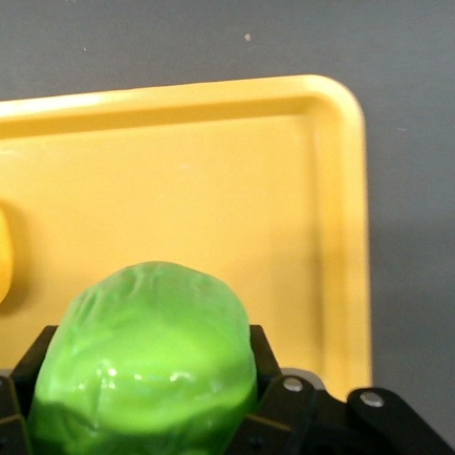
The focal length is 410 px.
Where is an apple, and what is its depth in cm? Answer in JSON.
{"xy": [146, 355], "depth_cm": 10.7}
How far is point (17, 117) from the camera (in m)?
0.279
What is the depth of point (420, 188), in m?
0.309
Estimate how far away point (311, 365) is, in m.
0.321
